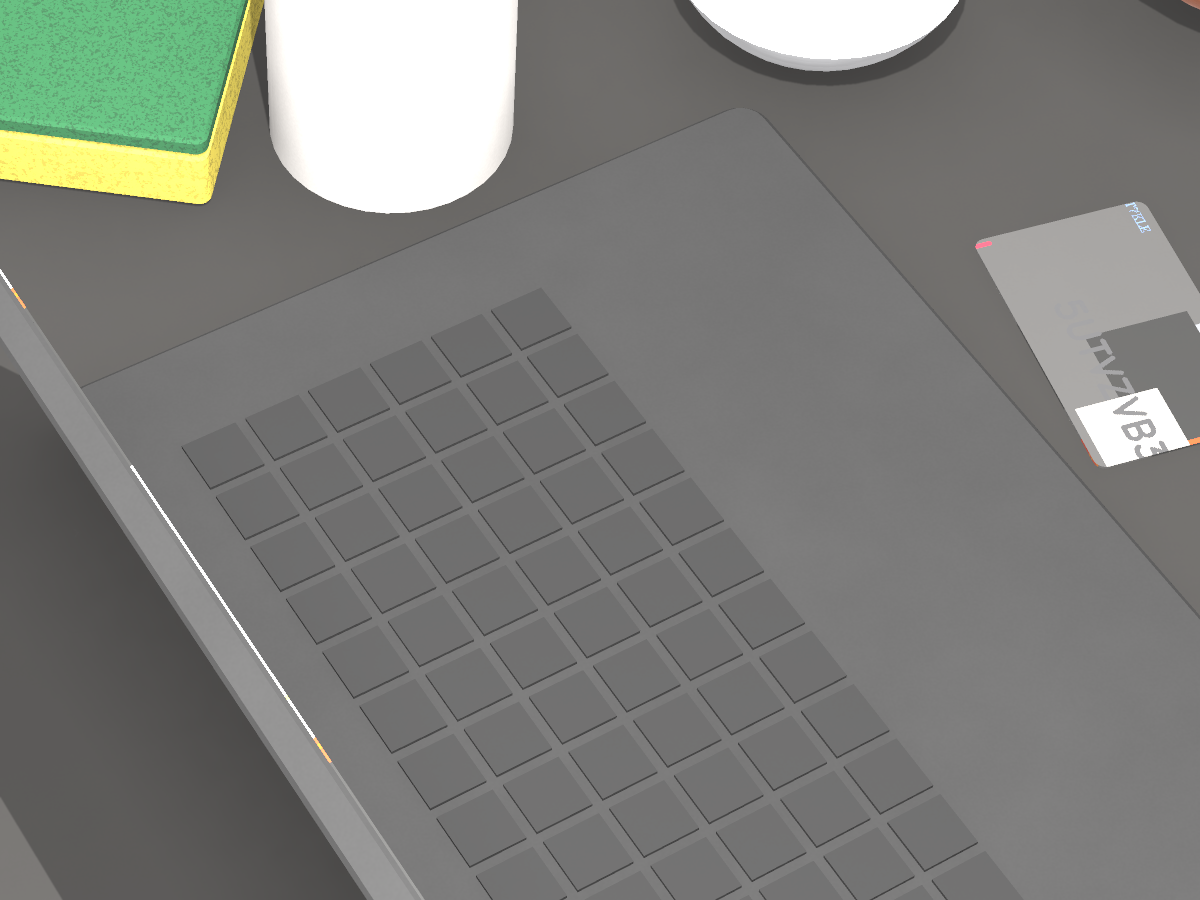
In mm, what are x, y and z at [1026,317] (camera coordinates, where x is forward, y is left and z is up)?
(977, -119, 37)

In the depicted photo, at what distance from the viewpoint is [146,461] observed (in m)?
0.918

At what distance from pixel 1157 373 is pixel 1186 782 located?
14.2 cm

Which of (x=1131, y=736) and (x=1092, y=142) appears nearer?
(x=1131, y=736)

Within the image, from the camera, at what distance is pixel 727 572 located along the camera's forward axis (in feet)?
2.963

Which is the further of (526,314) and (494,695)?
(526,314)

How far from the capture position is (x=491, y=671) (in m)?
0.881

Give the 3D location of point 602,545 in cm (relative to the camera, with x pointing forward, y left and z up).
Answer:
(90.7, -0.1, -2.5)

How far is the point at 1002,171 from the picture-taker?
3.322 feet

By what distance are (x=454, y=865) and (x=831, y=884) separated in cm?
9.2

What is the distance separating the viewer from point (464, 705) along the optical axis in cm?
87.4

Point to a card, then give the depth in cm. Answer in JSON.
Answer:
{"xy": [1107, 327], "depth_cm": 97.6}

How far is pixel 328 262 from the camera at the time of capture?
97.9 cm

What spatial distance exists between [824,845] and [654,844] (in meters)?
0.042

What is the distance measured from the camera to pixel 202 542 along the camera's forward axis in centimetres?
90.3

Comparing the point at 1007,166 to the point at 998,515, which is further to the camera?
the point at 1007,166

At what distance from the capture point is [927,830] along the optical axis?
0.858 meters

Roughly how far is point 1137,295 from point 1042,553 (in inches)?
4.20
